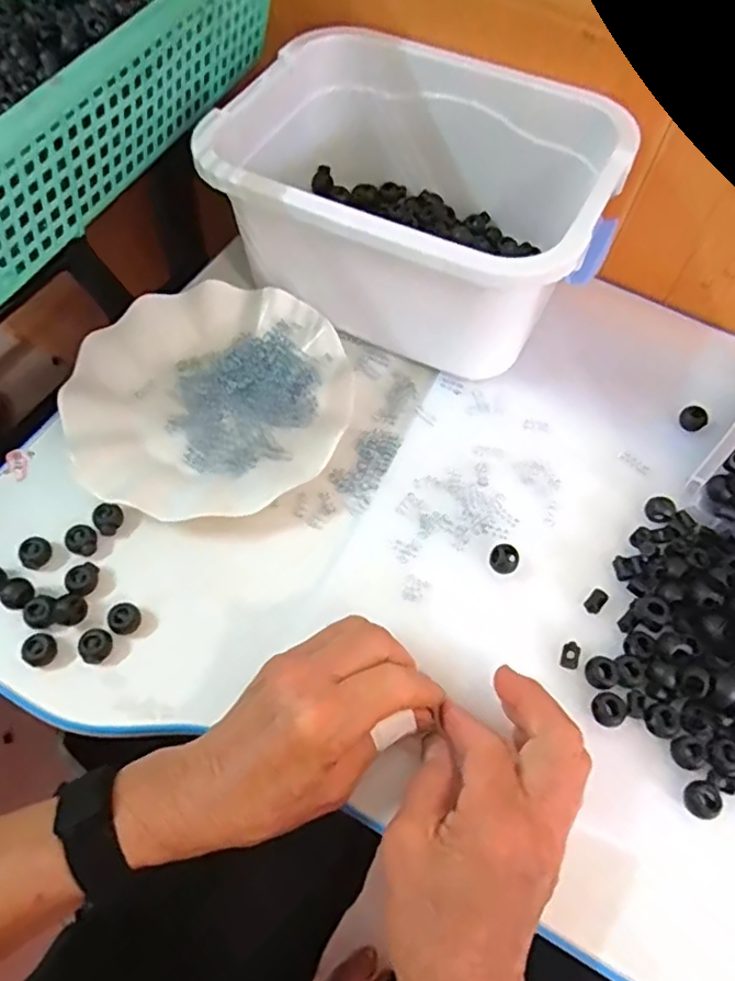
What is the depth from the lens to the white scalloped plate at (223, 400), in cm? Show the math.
Opposite edges: (57, 400), (353, 400)
True size across the line of sight ≈ 19.6 cm
Size in the image = 353 − 57 = 296 px
Focal length ≈ 660 px
Depth = focal length × true size / size in the image = 660 × 19.6 / 296 = 43.7 cm
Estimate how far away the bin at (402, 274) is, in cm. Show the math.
Opposite edges: (206, 115), (579, 266)
True size across the line of sight ≈ 28.0 cm
Size in the image = √((579 − 206)² + (266 − 115)²) = 402 px
Depth = focal length × true size / size in the image = 660 × 28.0 / 402 = 46.0 cm
